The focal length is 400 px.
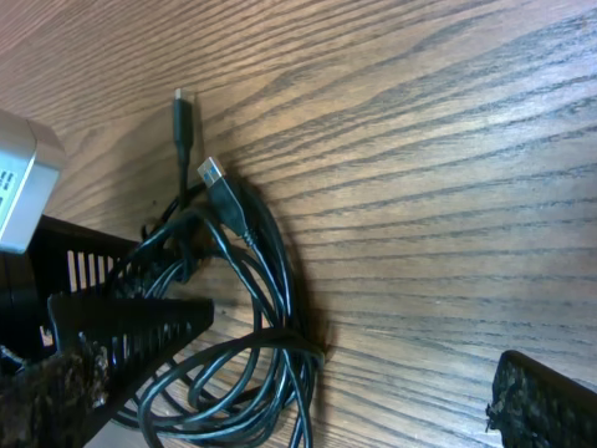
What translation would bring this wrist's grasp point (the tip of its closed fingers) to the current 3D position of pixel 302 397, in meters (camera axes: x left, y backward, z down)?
(-0.002, -0.093, 0.046)

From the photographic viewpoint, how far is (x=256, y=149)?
20.3cm

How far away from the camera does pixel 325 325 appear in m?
0.192

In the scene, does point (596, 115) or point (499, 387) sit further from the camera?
point (596, 115)

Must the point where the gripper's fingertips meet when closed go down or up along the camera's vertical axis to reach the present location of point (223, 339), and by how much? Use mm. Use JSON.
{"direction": "down", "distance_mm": 33}

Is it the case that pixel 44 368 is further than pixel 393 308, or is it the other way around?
pixel 393 308

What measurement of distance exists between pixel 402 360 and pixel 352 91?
11.5cm

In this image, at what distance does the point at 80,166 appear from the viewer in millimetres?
309

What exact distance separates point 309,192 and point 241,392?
0.370 feet

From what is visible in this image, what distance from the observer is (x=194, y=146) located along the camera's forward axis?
229 millimetres

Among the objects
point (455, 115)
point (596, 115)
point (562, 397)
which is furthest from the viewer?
point (455, 115)

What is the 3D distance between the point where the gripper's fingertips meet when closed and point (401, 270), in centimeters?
8.4

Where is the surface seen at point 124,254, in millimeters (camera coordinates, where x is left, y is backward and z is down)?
(97, -226, 17)

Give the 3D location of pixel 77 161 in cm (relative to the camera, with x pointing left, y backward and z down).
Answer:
(17.0, -31.0, -4.8)

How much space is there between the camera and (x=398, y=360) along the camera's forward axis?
17.2 cm

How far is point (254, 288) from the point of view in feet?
0.641

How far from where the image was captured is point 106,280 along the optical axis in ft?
0.747

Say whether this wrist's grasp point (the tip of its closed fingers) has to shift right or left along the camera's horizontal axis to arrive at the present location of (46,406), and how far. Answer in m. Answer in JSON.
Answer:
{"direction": "left", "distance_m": 0.048}

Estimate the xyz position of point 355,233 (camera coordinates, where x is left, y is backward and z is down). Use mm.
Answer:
(-25, -176, 4)

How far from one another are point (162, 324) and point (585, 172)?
6.92 inches

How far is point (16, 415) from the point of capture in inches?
2.68

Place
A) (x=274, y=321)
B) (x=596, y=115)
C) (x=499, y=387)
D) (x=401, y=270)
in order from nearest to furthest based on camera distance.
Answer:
(x=499, y=387), (x=596, y=115), (x=401, y=270), (x=274, y=321)

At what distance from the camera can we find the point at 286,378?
0.614ft

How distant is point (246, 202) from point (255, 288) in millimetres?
42

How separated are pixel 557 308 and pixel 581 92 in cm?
7.0

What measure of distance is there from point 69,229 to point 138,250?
37 millimetres

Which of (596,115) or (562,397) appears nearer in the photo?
(562,397)
